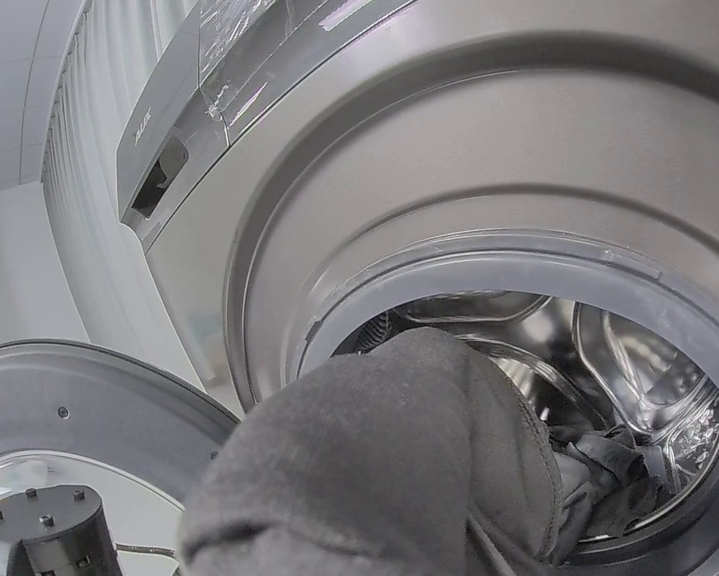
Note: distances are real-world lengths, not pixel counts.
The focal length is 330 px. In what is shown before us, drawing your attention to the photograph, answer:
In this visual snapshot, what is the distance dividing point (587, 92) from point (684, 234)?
5.8 centimetres

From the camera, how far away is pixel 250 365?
0.263 metres

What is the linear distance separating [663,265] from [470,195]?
77 mm

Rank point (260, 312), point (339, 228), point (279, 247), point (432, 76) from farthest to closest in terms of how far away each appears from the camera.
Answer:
point (260, 312) → point (279, 247) → point (339, 228) → point (432, 76)

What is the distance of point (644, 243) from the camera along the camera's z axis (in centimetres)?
8.7

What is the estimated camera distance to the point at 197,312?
0.901 ft

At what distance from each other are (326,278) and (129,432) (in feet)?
0.674

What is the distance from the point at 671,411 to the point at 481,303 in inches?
12.21

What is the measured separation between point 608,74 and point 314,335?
0.609 ft

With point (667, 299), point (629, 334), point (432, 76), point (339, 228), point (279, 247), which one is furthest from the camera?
point (629, 334)

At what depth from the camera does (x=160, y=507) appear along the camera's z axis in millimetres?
217

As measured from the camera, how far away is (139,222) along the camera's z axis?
0.298 meters

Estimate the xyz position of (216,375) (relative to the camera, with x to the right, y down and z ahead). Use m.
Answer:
(-0.140, 0.081, 0.299)

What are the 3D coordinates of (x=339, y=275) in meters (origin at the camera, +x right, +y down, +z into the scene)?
(-0.011, -0.007, 0.174)

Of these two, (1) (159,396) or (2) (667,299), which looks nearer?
(2) (667,299)

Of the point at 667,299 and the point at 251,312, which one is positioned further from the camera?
the point at 251,312

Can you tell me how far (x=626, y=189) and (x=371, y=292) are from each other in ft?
0.379

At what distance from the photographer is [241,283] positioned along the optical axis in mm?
224

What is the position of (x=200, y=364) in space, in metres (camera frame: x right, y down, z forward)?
(-0.165, 0.074, 0.316)

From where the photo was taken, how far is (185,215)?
9.20 inches

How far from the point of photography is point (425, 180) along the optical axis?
130 mm

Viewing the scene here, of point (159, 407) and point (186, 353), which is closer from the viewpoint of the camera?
point (159, 407)

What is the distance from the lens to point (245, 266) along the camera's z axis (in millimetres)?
215
